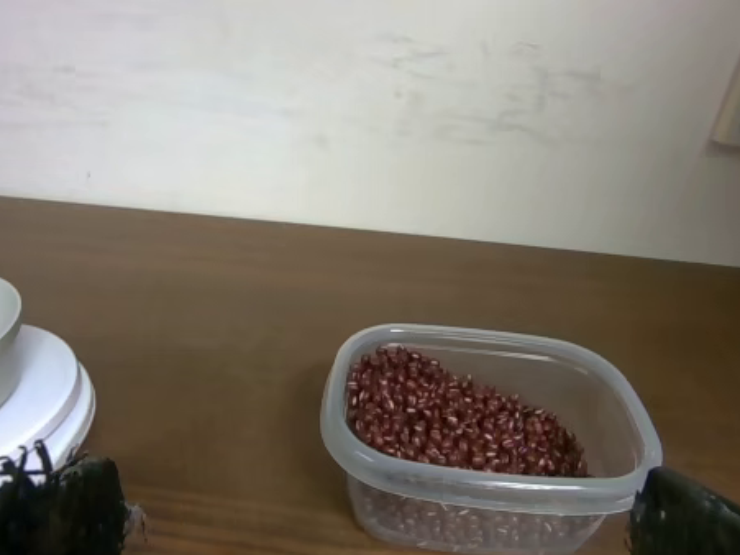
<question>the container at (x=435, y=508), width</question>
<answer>The container at (x=435, y=508): about 15.5 centimeters.</answer>
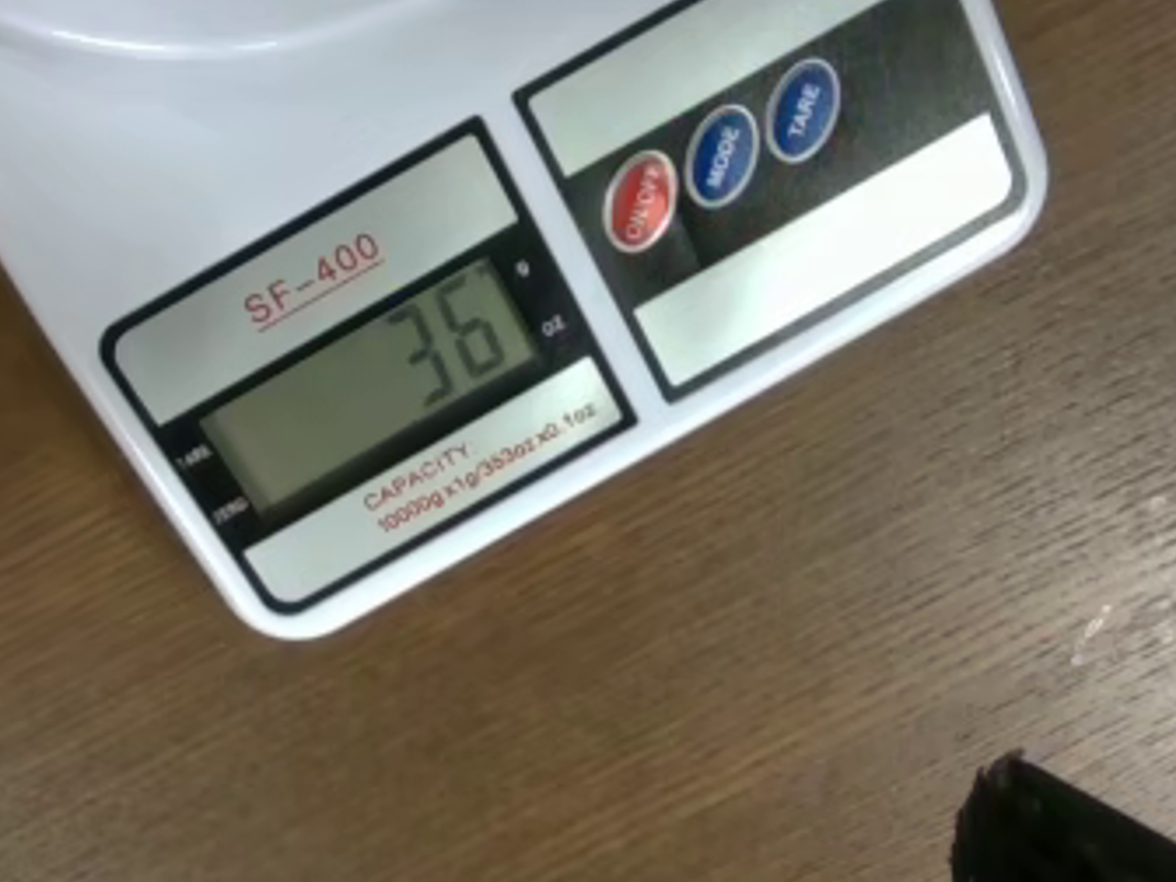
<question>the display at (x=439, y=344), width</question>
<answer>The display at (x=439, y=344): about 1.7 centimeters.</answer>
